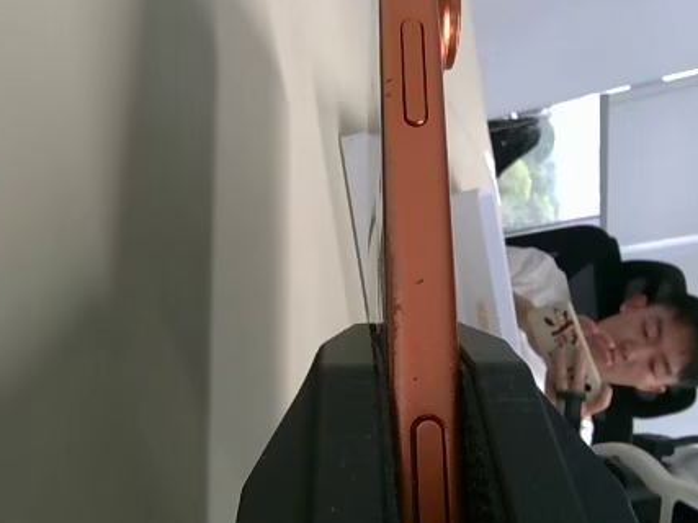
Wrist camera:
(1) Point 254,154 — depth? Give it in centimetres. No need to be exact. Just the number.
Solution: 17
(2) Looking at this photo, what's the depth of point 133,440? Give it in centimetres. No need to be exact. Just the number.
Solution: 11
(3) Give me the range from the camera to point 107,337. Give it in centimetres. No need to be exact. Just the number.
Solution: 11
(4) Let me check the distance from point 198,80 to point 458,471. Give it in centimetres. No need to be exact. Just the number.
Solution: 11
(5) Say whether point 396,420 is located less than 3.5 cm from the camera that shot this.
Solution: no
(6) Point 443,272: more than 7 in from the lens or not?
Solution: no
